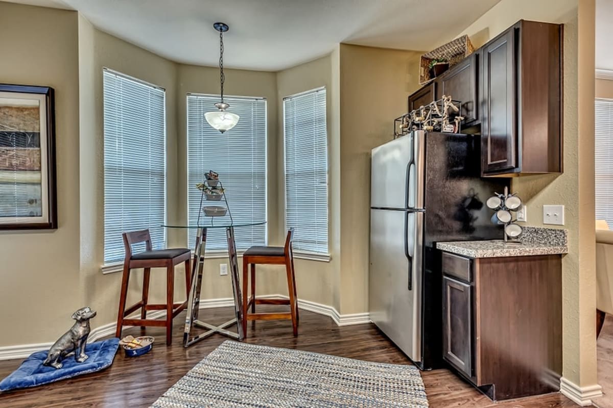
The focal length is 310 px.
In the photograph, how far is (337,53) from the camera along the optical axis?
3072 mm

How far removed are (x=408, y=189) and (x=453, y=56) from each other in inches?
56.1

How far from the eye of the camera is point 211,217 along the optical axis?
114 inches

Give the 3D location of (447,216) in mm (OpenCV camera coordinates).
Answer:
(994, 88, 2209)

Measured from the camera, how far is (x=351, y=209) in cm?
308

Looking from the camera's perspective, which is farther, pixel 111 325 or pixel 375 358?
pixel 111 325

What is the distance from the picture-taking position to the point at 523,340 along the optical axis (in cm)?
189

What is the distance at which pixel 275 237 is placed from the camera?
3.73 metres

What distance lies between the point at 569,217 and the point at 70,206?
11.5 feet

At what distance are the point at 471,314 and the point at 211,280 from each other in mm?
2640

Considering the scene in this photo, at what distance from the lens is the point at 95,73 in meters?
2.73

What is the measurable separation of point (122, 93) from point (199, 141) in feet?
2.78

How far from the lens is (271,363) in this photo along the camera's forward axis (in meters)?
2.27

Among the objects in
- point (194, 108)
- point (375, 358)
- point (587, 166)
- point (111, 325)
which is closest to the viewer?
point (587, 166)

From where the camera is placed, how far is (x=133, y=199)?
121 inches

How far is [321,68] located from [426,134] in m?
1.68

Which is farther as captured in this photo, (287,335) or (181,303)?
(181,303)

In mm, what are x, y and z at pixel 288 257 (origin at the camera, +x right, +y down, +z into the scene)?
(-154, 453, 2666)

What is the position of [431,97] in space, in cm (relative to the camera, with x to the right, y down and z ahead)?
(112, -95, 280)

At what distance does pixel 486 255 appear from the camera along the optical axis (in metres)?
1.83

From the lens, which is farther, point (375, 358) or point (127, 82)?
point (127, 82)

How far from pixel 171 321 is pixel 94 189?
132cm

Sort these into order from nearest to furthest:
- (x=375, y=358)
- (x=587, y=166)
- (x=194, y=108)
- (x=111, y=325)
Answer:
(x=587, y=166) < (x=375, y=358) < (x=111, y=325) < (x=194, y=108)
